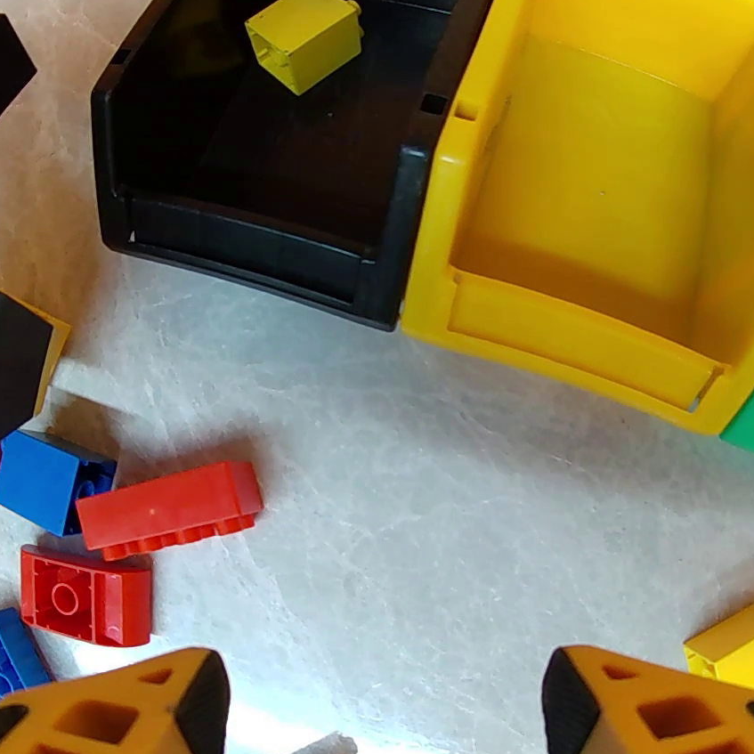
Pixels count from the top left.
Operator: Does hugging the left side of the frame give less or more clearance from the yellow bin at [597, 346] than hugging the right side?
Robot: more
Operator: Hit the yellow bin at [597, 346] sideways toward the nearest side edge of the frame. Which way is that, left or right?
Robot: right
